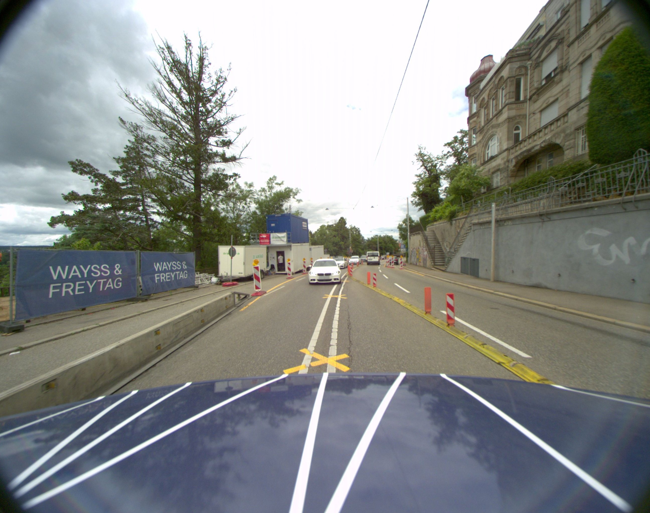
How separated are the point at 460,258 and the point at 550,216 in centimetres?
762

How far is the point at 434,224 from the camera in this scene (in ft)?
86.8

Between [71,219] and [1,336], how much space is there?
9336mm

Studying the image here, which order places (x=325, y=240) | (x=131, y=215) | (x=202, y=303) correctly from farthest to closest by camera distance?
(x=325, y=240) > (x=131, y=215) > (x=202, y=303)

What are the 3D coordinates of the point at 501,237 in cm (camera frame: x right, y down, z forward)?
(838, -102, 1092)

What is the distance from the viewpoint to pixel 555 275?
26.6ft

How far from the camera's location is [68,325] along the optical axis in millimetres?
6477

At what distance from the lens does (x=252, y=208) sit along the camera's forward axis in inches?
1059

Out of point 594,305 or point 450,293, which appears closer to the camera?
point 594,305

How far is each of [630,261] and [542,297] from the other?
2257mm

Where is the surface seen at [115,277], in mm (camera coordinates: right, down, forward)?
(-7360, 640, 7959)

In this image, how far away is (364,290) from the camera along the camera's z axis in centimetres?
1084

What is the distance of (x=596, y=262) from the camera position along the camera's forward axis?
267 inches

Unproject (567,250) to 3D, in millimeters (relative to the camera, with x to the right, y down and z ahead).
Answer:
(8077, -296, 7635)

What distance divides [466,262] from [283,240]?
14140mm

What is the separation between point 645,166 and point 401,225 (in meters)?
36.5

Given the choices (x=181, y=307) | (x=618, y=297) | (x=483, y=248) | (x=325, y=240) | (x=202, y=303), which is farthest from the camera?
(x=325, y=240)

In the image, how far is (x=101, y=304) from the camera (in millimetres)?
7597

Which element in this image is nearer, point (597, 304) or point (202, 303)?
point (597, 304)

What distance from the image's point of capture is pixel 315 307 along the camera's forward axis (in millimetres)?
7715

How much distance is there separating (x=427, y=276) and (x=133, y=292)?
55.0ft

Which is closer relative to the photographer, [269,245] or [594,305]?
[594,305]

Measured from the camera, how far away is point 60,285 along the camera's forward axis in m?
6.39
